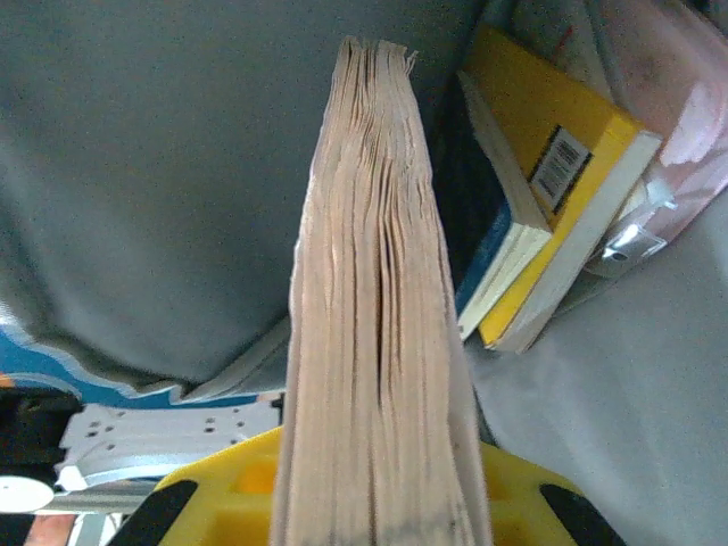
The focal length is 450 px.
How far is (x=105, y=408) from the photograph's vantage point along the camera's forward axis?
43.3 cm

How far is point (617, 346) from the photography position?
27.5 cm

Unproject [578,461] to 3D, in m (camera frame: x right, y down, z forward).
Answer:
(0.141, 0.122, 0.288)

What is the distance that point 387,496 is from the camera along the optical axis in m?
0.05

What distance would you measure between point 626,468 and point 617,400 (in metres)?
0.04

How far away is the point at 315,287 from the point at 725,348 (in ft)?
0.80

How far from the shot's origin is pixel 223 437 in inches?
16.76

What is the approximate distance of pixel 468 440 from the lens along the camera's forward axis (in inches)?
2.26

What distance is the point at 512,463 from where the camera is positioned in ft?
0.23

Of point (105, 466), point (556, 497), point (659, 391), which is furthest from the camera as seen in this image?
point (105, 466)

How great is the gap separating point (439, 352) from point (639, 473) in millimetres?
256

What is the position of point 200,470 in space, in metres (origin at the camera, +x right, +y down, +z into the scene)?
(-0.024, 0.030, 0.067)

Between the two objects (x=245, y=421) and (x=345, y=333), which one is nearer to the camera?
(x=345, y=333)

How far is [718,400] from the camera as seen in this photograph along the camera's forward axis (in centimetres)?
21.8

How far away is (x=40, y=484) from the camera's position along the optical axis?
0.38 m

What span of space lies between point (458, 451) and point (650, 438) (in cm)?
25.0
